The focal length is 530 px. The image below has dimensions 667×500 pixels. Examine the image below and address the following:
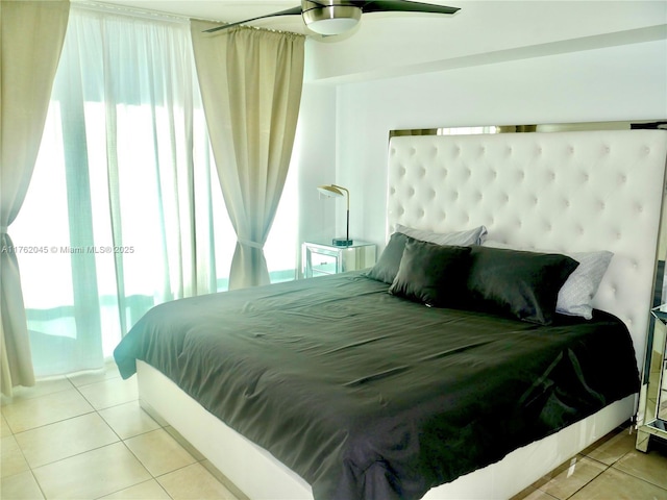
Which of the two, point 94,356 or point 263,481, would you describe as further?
point 94,356

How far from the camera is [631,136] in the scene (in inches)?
111

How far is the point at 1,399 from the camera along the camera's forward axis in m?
3.28

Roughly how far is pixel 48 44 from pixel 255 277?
2.18 metres

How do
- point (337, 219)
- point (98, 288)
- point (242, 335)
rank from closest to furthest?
point (242, 335), point (98, 288), point (337, 219)

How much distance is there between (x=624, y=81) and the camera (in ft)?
9.43

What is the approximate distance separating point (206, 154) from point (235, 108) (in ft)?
1.36

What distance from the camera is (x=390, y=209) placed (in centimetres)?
423

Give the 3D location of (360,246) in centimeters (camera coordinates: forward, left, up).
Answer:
(445, -22, 3)

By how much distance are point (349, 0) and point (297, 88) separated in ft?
7.60

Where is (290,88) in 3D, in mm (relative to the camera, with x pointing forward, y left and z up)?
(4301, 350, 1311)

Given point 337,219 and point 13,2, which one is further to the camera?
point 337,219

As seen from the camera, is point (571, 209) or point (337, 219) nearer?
point (571, 209)

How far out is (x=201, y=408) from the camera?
2543 millimetres

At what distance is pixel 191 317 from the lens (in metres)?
2.87

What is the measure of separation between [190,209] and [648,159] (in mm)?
2995

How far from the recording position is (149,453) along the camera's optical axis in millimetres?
2719

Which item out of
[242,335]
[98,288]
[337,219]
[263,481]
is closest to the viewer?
[263,481]

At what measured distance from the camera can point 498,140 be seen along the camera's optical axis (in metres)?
3.43

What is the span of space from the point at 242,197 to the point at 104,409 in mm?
1835

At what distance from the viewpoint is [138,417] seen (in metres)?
3.10

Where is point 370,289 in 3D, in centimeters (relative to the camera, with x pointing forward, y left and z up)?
(351, -24, -26)

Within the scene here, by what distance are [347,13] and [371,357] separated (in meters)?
1.42
